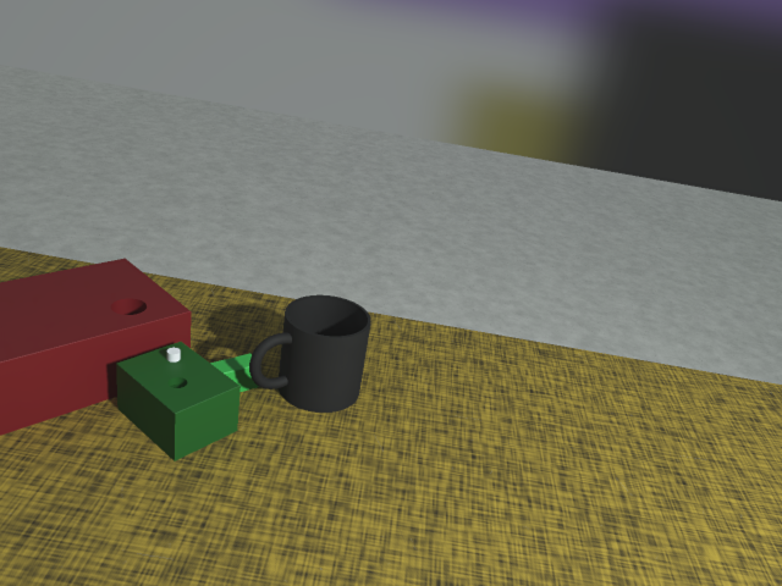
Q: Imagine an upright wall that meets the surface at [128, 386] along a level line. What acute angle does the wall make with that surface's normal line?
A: around 90°
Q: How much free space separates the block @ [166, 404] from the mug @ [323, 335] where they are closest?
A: around 1.0 inches
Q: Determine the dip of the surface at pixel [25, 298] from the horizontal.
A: around 0°
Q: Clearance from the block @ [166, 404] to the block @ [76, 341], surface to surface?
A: around 0.5 inches
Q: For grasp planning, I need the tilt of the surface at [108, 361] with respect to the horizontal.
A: around 90°
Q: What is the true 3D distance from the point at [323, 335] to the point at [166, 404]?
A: around 7.4 inches
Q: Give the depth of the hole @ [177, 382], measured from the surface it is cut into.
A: around 0.3 inches
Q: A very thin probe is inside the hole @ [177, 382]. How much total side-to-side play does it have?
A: around 0.6 inches
